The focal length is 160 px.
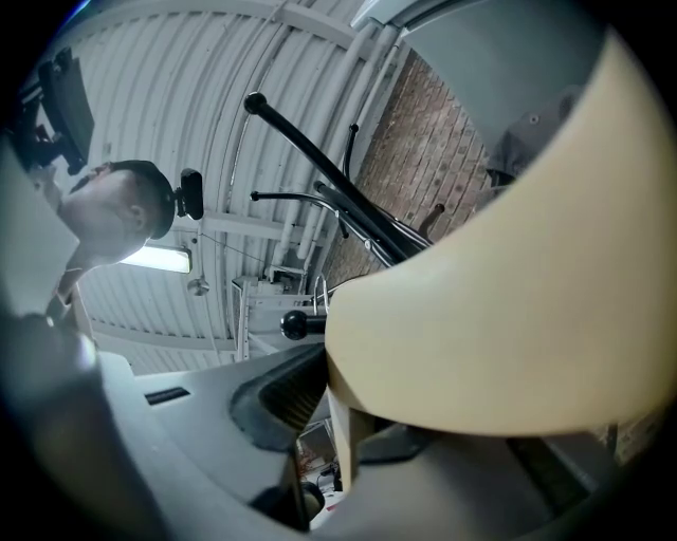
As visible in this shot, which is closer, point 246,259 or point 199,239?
point 199,239

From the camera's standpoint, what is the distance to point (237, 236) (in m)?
1.468

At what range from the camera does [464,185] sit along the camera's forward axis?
1.641 feet

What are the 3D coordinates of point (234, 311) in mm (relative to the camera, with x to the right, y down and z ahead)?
(-1235, 514, 1640)

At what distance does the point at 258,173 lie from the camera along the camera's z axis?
123.6cm

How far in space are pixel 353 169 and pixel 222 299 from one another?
2102 millimetres

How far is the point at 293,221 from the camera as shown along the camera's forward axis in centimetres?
119.2

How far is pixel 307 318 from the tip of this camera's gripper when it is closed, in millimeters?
26

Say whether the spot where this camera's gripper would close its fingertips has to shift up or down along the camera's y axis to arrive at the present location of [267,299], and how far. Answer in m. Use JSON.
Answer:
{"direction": "down", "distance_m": 0.112}

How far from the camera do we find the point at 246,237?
1.515m

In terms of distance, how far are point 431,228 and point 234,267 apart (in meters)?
1.886

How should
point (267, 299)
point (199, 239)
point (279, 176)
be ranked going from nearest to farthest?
point (267, 299) → point (199, 239) → point (279, 176)

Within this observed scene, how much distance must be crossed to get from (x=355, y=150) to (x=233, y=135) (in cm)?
104.8

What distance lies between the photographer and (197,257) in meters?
1.365

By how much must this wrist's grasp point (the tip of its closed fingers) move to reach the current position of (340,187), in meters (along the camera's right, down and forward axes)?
(0.007, -0.132, 0.041)

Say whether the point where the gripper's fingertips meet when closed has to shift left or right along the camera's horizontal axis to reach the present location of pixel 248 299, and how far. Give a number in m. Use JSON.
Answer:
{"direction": "left", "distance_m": 0.423}

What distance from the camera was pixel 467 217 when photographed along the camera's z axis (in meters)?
0.501

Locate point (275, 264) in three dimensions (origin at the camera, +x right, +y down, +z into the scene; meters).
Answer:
(-0.602, -0.025, 1.434)

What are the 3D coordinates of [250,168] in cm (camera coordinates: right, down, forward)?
(-79.8, -88.1, 118.0)

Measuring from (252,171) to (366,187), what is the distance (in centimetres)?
102.3

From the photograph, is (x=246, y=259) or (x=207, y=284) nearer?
(x=207, y=284)

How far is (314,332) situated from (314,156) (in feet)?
0.513

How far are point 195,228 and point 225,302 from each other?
1.034 m

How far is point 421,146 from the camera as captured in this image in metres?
0.675

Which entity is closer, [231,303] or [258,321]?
[258,321]

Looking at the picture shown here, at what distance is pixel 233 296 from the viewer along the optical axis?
1.541 metres

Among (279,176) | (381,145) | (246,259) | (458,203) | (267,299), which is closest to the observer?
(458,203)
